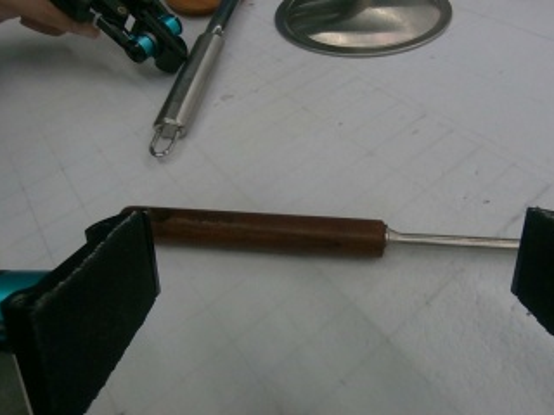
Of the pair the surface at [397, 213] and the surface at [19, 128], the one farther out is the surface at [19, 128].
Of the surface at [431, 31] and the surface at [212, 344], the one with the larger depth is the surface at [431, 31].
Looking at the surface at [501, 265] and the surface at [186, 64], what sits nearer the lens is the surface at [501, 265].
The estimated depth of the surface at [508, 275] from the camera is 155 mm.
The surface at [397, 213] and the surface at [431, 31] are 178 mm apart.
